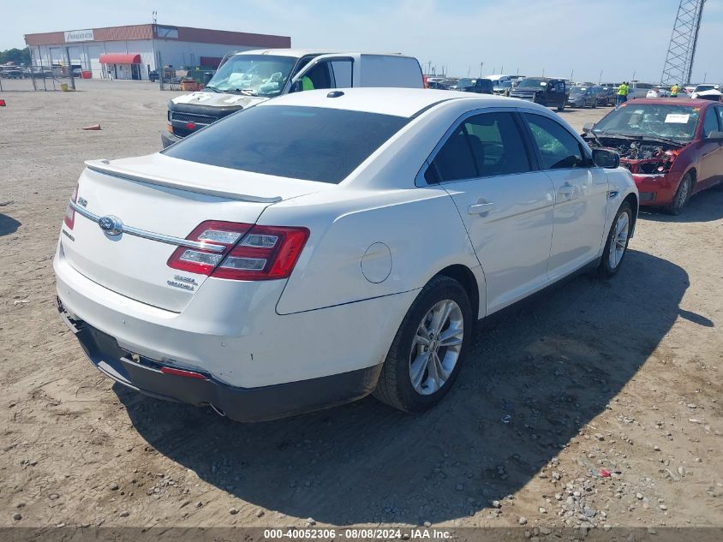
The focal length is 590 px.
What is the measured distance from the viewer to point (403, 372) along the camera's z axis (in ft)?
10.1

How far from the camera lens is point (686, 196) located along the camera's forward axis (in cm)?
908

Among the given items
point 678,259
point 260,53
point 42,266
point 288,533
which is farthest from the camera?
point 260,53

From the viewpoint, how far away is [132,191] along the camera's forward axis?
2839 millimetres

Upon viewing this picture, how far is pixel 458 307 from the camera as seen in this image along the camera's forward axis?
346 cm

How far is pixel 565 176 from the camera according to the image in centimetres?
448

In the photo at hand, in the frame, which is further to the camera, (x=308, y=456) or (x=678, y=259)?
(x=678, y=259)

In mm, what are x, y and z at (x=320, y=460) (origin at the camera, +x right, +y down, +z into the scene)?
(-208, 966, 3018)

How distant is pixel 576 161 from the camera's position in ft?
15.7

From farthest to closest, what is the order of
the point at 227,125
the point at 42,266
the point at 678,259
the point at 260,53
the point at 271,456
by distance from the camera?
the point at 260,53 → the point at 678,259 → the point at 42,266 → the point at 227,125 → the point at 271,456

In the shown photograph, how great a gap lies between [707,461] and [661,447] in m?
0.22

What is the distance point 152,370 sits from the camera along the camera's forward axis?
2614mm

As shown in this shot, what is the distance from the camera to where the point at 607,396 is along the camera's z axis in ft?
12.3

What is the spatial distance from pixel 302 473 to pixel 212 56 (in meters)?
80.5

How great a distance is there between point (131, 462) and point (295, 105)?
2.35 metres

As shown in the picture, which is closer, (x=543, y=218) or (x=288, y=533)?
(x=288, y=533)

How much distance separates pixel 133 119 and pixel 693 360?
20.5 metres

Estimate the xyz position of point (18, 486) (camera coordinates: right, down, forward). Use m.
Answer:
(-1.58, 1.00, 2.73)

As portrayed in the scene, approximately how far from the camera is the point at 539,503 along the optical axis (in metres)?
2.76

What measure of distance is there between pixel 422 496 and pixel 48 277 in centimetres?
399

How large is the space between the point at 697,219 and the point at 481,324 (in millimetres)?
6577

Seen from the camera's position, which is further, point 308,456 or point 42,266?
point 42,266

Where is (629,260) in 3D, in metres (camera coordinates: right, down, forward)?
(3.00, -0.11, 6.61)
